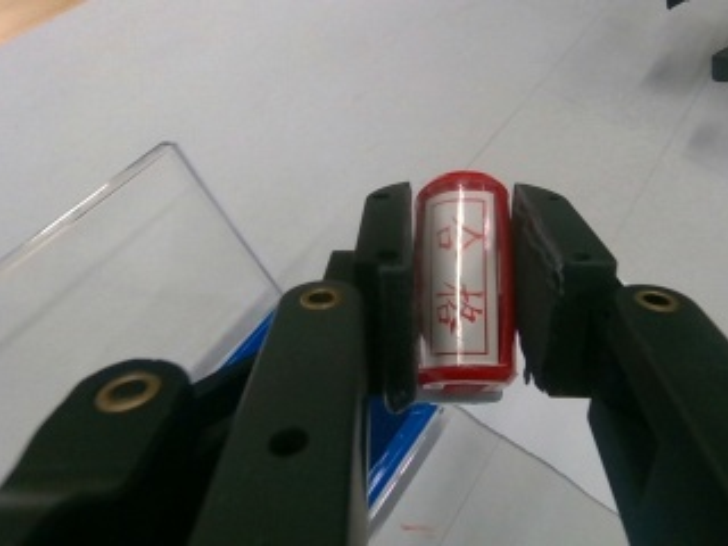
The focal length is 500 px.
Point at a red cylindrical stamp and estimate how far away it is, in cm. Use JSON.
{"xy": [462, 233], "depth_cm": 10.6}
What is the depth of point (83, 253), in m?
0.24
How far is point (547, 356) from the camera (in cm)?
8.9
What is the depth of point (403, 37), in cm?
34.6
